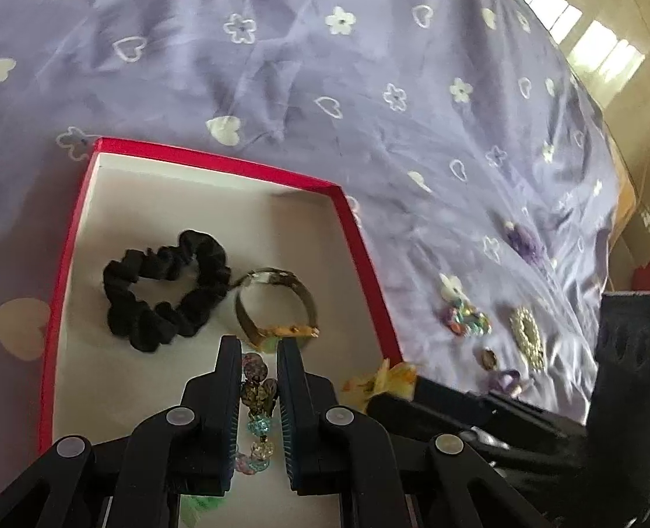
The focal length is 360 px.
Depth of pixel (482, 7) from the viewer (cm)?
45.1 cm
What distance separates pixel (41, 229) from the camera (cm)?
17.2 cm
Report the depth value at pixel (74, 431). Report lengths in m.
0.131 m
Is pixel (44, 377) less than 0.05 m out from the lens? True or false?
False
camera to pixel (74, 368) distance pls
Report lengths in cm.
14.8 cm
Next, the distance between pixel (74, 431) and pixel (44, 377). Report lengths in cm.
3.5 cm
